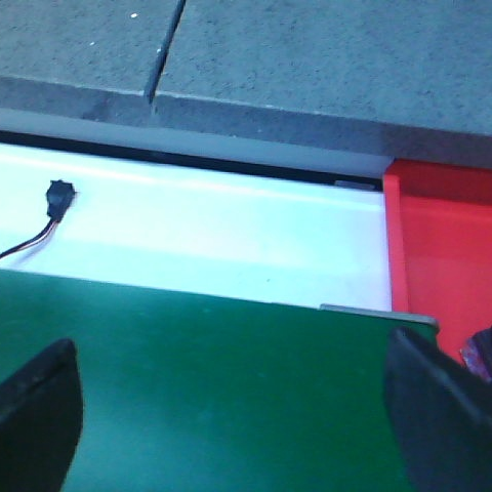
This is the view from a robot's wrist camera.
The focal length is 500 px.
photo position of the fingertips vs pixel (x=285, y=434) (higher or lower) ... Higher.
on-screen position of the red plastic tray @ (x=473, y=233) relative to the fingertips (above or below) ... Above.
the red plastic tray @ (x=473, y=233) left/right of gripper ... Right.
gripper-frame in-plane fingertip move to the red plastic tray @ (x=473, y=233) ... Right by 8.6 inches, then down by 3.6 inches.
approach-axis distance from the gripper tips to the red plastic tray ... 13.2 inches.
